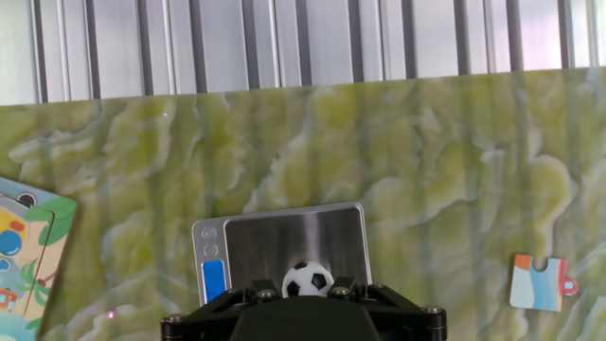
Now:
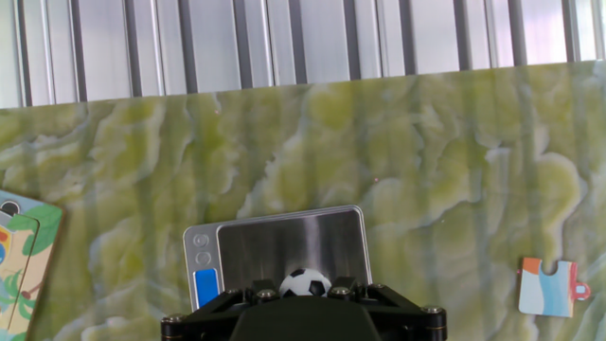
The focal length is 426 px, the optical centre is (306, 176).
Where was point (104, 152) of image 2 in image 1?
[117, 148]
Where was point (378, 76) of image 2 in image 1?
[380, 79]
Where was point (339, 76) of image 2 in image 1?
[343, 78]
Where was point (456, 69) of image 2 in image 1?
[455, 74]
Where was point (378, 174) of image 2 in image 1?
[378, 173]
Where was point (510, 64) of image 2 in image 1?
[507, 70]
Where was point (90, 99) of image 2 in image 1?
[103, 97]
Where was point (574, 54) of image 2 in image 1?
[569, 60]
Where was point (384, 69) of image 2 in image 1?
[386, 72]
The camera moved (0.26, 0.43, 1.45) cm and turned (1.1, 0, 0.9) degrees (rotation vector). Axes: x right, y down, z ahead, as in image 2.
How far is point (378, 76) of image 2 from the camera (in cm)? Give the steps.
In image 1: (380, 79)
Lens distortion: small
Corrected for the turn = (380, 79) rotated by (-1.1, 0, -0.9) degrees = (378, 86)
Shift in y = 86 - 76 = 10 px
Pixels from centre = 86 - 176 = -90 px
Depth = (focal length * move down - pixels from centre * move ahead) / shift = (426 * 0.43 - (-90) * 1.45) / 10 = (183.18 - (-130.5)) / 10 = 313.68 / 10 = 31.4 cm
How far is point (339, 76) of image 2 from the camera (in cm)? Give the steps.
In image 1: (343, 78)
Lens distortion: small
Corrected for the turn = (343, 78) rotated by (-1.1, 0, -0.9) degrees = (341, 86)
Shift in y = 86 - 76 = 10 px
Pixels from centre = 86 - 176 = -90 px
Depth = (focal length * move down - pixels from centre * move ahead) / shift = (426 * 0.43 - (-90) * 1.45) / 10 = (183.18 - (-130.5)) / 10 = 313.68 / 10 = 31.4 cm
